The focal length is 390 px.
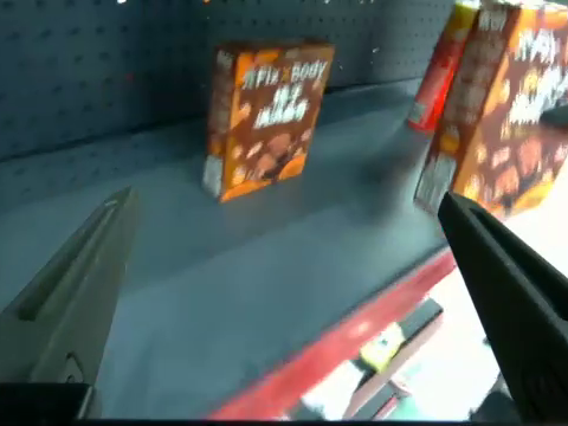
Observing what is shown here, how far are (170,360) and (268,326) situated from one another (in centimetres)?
8.3

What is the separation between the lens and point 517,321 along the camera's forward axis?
8.8cm

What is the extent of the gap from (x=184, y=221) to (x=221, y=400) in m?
0.194

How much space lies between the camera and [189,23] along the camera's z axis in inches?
16.41

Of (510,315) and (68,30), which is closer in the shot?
(510,315)

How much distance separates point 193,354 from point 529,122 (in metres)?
0.341

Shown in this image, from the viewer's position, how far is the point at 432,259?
1.420 ft

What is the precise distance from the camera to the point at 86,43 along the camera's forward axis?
13.95 inches

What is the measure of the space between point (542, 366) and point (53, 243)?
37.8 cm

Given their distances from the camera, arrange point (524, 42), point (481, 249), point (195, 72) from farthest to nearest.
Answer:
point (195, 72), point (524, 42), point (481, 249)

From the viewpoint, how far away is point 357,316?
1.160ft

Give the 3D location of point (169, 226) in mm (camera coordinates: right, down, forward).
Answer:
(-118, 14, 394)

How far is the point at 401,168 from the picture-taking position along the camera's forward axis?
0.592 metres

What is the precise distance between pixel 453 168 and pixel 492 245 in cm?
26.1

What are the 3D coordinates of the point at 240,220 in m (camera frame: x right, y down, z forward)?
(-0.047, 0.009, 0.422)

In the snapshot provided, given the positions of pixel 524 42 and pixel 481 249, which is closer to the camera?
pixel 481 249

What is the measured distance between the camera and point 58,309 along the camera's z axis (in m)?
0.077

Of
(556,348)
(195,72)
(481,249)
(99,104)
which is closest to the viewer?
(556,348)

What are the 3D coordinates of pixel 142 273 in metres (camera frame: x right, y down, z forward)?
(-0.126, 0.055, 0.339)

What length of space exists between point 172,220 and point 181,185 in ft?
0.214

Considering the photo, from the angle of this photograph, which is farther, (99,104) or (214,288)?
(99,104)

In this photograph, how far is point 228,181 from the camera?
432mm

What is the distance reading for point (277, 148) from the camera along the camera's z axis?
1.486 ft
